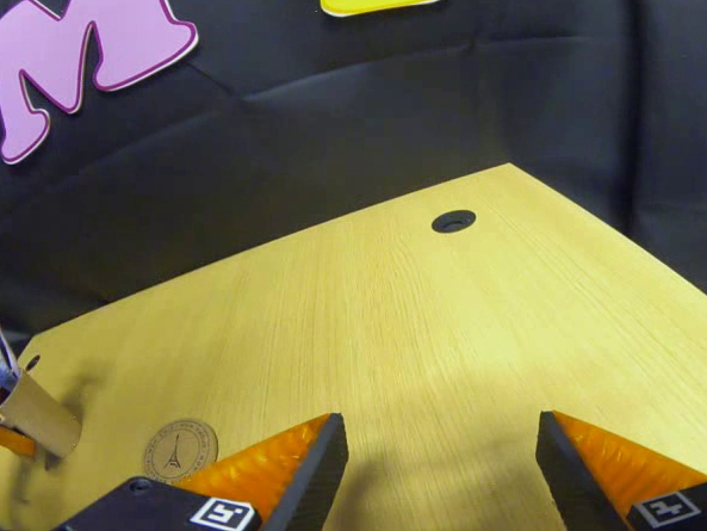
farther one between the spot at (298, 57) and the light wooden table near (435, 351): the spot at (298, 57)
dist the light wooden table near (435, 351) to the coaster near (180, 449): 22.3 cm
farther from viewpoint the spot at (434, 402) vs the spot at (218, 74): the spot at (218, 74)
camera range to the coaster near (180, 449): 25.1 cm
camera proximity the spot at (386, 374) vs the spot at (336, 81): the spot at (386, 374)
